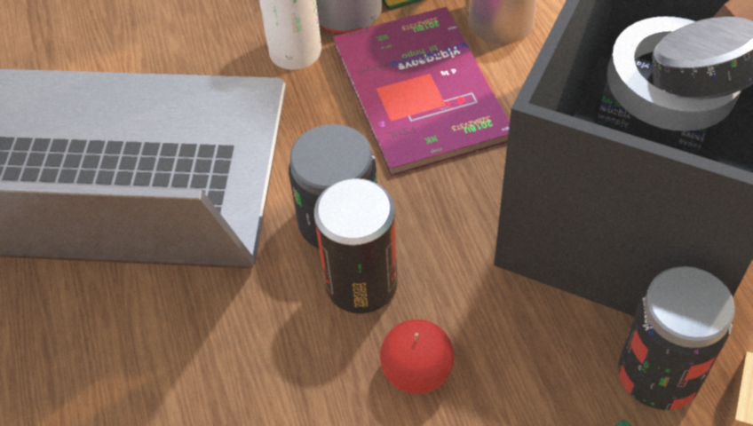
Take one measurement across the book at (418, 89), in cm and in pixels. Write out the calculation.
Actual size ≈ 13.4 cm
Endpoints: (364, 113), (477, 64)
Size in pixels = sqrt((477 - 364)^2 + (113 - 64)^2) = 123 px
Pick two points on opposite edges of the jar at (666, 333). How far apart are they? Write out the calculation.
Actual size ≈ 6.7 cm
Endpoints: (634, 317), (716, 358)
Size in pixels = sqrt((716 - 634)^2 + (358 - 317)^2) = 92 px
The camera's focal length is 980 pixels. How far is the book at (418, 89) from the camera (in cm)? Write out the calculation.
Distance from the camera = focal length * actual size / size in pixels = 980 * 13.4 / 123 = 106.8 cm
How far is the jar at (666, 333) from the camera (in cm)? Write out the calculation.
Distance from the camera = focal length * actual size / size in pixels = 980 * 6.7 / 92 = 71.4 cm
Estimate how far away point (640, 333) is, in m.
0.76
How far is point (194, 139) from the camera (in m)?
0.99
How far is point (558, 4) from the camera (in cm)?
110.3
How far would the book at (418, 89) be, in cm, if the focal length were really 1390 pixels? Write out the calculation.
Distance from the camera = focal length * actual size / size in pixels = 1390 * 13.4 / 123 = 151.4 cm
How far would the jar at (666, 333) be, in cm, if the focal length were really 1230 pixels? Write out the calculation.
Distance from the camera = focal length * actual size / size in pixels = 1230 * 6.7 / 92 = 89.6 cm
